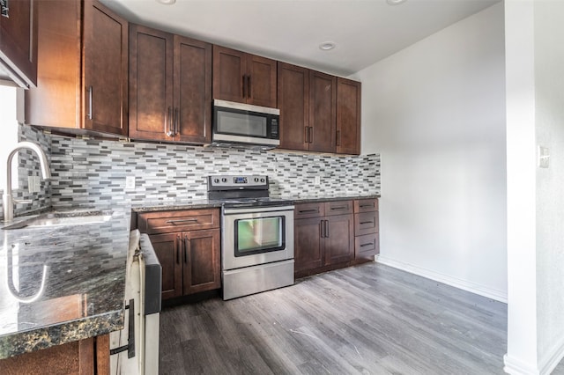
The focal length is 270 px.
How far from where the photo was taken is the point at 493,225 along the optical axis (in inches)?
94.3

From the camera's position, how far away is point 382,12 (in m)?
2.38

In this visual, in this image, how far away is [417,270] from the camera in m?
3.03

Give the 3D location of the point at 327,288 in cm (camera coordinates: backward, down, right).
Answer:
(-267, 100, 45)

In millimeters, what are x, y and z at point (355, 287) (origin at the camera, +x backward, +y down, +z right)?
(-2688, 1000, 736)

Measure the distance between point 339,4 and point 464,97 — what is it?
4.87ft

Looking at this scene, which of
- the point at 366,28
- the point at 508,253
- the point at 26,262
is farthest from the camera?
the point at 366,28

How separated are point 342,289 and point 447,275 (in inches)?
43.6

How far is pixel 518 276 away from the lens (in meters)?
1.52

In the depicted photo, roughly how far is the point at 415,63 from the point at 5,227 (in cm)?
367

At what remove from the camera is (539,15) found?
1.50 metres

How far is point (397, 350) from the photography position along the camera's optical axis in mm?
1693

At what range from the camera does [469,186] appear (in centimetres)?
256

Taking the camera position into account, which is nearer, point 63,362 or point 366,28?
point 63,362

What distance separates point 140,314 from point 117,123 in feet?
5.95

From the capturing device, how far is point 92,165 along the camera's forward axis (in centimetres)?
238

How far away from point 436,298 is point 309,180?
6.26ft

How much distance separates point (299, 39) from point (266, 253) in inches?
87.9

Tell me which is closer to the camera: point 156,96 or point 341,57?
point 156,96

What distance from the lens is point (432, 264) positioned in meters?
2.89

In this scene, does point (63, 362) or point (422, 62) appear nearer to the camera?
point (63, 362)

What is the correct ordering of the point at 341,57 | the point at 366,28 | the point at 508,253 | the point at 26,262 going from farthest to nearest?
the point at 341,57, the point at 366,28, the point at 508,253, the point at 26,262

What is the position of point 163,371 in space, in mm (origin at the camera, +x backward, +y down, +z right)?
(-1507, 1030, -665)
